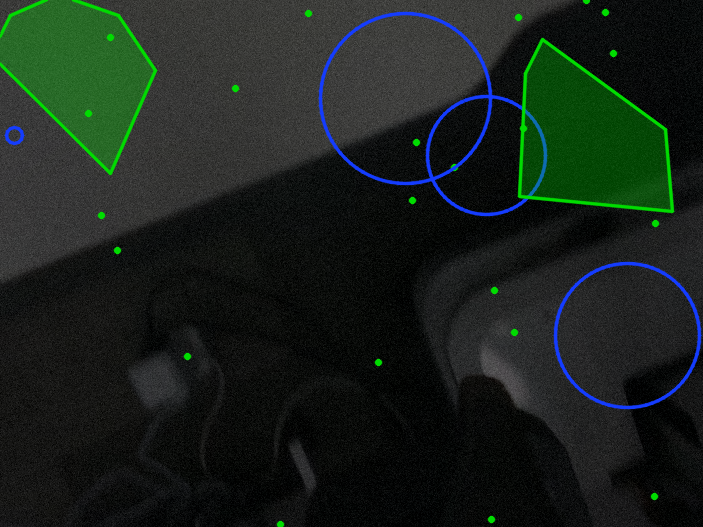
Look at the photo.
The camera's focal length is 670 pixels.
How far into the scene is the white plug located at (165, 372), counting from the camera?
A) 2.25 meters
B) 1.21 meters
B
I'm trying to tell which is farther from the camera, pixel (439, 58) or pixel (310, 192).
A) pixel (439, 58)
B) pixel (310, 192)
B
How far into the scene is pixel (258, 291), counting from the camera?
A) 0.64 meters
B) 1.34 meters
B
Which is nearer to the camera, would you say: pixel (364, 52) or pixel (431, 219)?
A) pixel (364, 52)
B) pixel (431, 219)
A
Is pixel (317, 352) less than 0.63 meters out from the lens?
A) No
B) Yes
A
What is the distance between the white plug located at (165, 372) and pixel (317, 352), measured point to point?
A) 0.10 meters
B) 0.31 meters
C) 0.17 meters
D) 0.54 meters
B
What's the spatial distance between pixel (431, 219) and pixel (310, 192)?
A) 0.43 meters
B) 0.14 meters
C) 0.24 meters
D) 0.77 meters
C
